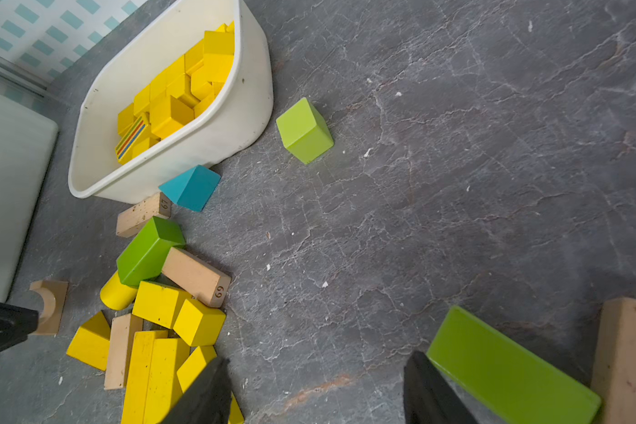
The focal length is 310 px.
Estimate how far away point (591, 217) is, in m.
0.15
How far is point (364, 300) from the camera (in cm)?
19.9
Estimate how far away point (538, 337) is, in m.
0.15
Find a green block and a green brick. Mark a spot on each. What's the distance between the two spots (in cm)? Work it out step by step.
Green block: at (540, 400), depth ≈ 12.3 cm
Green brick: at (143, 257), depth ≈ 28.5 cm
Offset in the image plane ≈ 25.2 cm
Depth offset = 28.5 − 12.3 = 16.2 cm
Straight-line distance = √(offset in the image plane² + depth offset²) = √(25.2² + 16.2²) = 30.0 cm
